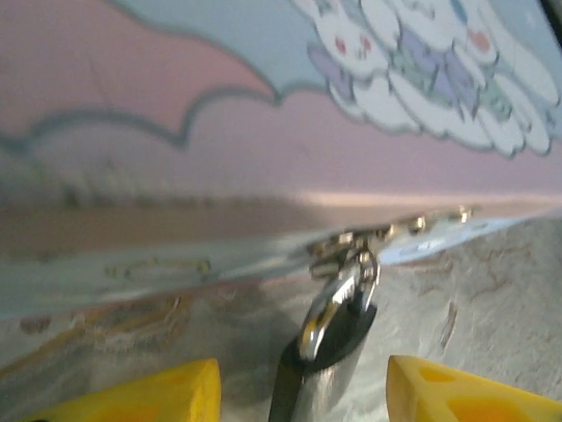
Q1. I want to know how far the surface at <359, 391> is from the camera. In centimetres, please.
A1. 12.8 centimetres.

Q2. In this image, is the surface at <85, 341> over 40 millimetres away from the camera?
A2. Yes

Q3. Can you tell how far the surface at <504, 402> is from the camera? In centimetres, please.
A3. 6.6 centimetres, roughly.

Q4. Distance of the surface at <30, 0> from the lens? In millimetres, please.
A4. It's 33 millimetres away.

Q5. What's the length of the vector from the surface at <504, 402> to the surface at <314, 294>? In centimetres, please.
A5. roughly 7.2 centimetres

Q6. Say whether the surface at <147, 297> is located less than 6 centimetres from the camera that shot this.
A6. No

